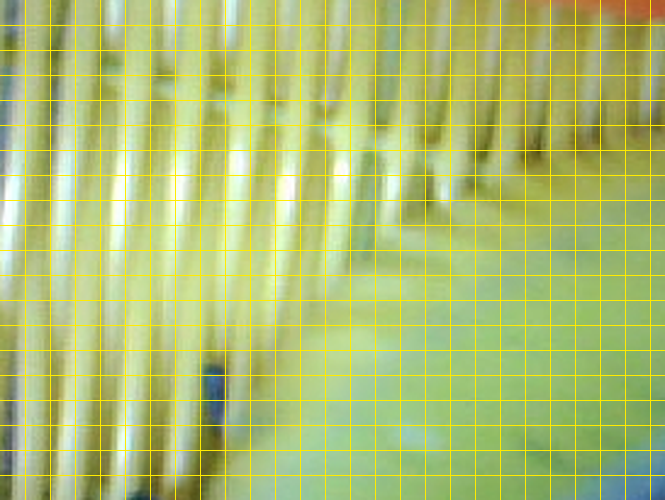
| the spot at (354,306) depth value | 11.4cm. |
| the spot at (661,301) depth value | 7.5cm. |
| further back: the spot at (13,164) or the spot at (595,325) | The spot at (13,164). |
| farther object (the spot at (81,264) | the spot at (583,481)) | The spot at (81,264). |
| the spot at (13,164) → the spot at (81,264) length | 1.2cm. |
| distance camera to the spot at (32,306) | 12.0cm. |
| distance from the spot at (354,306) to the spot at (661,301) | 4.3cm. |
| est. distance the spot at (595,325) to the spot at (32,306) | 6.5cm. |
